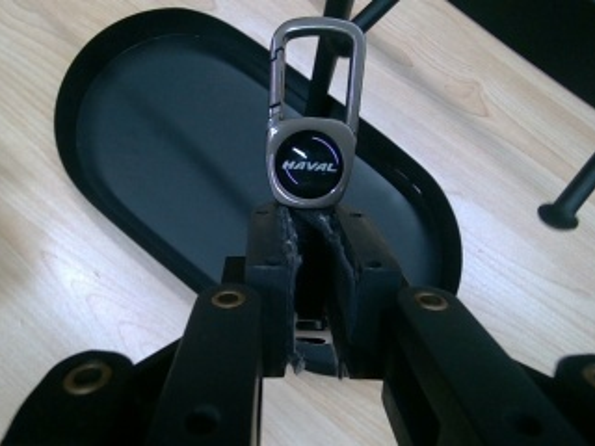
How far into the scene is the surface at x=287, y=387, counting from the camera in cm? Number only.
27.4
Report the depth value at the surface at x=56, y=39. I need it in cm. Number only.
29.2
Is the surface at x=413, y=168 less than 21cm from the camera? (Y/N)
N
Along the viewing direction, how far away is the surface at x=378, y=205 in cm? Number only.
29.2
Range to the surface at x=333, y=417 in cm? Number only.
27.4
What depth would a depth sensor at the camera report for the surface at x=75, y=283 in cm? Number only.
27.4
